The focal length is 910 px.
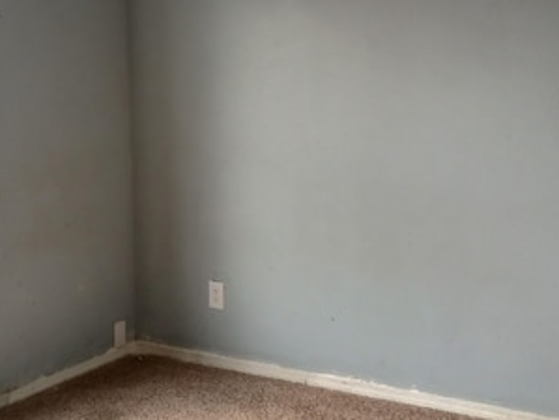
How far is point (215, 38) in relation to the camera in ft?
12.3

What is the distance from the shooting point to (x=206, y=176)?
3.88 m

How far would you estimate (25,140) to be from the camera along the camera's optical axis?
139 inches

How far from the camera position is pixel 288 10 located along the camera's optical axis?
3.57 meters

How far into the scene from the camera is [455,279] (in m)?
3.40

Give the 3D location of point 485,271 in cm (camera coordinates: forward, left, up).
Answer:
(334, -74, -22)

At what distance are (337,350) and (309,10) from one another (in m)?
1.35

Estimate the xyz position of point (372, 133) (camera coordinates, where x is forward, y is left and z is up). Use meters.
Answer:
(3.47, -0.35, 0.29)

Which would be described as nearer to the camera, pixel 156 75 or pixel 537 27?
pixel 537 27

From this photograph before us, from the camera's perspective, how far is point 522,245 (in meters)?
3.26

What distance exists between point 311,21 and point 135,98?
36.5 inches

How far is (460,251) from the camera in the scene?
3373 millimetres

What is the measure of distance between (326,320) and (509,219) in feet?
2.82

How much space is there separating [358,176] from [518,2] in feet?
2.84

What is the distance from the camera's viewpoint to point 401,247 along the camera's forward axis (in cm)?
349

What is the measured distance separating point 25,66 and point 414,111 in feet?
4.93

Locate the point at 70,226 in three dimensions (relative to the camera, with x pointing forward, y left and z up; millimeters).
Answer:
(3777, 874, -70)

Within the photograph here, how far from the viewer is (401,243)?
3.49m

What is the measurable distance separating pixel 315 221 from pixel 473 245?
641 millimetres

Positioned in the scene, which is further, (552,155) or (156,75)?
(156,75)
